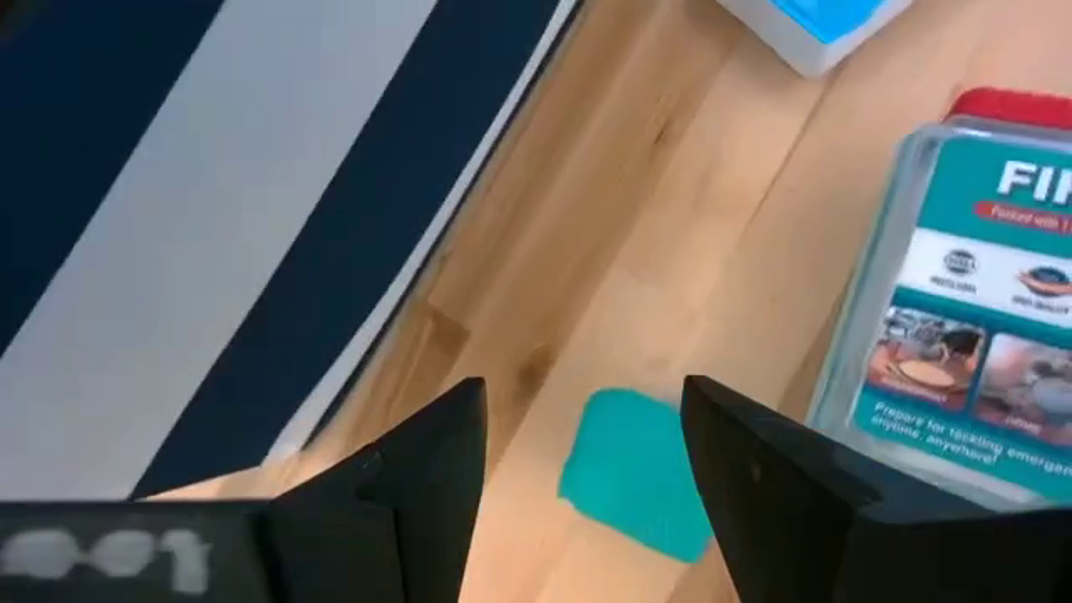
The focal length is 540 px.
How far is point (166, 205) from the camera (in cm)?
14.3
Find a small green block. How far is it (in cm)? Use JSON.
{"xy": [633, 473], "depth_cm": 18.5}
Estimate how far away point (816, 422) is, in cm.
17.0
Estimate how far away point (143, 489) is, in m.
0.196
